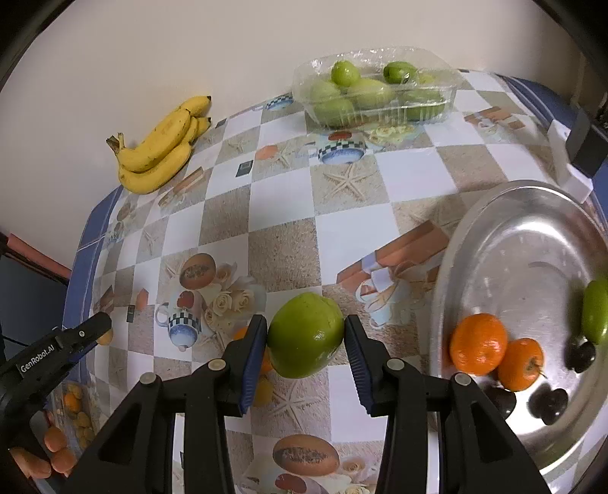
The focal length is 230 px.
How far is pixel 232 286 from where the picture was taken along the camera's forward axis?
20.7cm

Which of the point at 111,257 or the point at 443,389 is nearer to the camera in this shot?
the point at 443,389

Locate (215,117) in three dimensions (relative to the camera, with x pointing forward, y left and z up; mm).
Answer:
(343, 158, 260)

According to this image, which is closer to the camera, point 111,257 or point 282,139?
point 282,139

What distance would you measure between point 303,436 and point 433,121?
1.084 feet

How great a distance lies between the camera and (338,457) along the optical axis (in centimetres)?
12.6

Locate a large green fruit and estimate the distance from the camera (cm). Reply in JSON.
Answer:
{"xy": [306, 334], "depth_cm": 10.5}

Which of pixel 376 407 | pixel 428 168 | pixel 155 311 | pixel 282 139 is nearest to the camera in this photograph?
pixel 376 407

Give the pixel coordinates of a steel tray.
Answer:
(524, 236)

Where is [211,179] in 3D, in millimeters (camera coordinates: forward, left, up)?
(278, 121, 108)

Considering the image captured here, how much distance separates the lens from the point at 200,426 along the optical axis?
4.5 centimetres

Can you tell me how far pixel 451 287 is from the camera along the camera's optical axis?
12.5 cm

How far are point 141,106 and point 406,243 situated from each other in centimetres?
48.7

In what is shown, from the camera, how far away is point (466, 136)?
18.2cm

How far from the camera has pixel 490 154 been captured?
0.166 m

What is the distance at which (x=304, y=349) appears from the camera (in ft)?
0.342

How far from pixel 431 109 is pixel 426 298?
0.197m

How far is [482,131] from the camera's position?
0.177 metres

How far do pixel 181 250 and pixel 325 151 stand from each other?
19.8 centimetres
